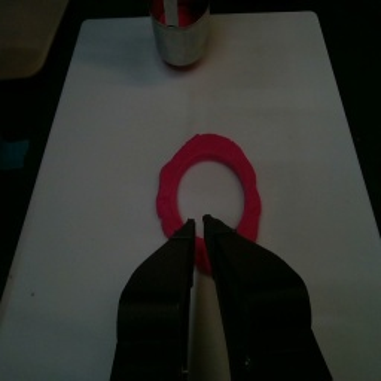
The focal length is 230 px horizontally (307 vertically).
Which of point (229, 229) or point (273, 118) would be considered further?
point (273, 118)

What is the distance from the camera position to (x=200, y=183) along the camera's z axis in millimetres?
180

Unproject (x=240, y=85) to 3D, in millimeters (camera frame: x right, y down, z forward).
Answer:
(46, -73, 214)

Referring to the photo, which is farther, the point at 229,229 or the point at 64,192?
the point at 64,192

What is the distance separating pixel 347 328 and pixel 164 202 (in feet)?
0.430

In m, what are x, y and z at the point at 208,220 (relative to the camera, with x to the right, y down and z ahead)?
(0.011, 0.013, 0.133)

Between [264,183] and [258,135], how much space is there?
1.34 inches

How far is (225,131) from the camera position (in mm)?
197

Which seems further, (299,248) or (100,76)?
(100,76)

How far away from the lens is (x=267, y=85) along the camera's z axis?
213mm

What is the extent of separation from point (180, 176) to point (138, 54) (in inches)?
4.68

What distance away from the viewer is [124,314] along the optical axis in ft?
0.231

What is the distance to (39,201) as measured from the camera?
0.182 metres

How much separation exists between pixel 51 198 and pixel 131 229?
70mm

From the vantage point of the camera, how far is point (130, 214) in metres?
0.174

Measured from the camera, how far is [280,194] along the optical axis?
0.174 metres

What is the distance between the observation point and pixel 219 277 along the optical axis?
0.387 ft

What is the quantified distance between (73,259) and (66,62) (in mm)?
159

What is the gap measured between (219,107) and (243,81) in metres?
0.033

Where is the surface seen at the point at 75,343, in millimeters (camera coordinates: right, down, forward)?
(-72, 71, 144)

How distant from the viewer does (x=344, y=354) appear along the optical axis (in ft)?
0.440
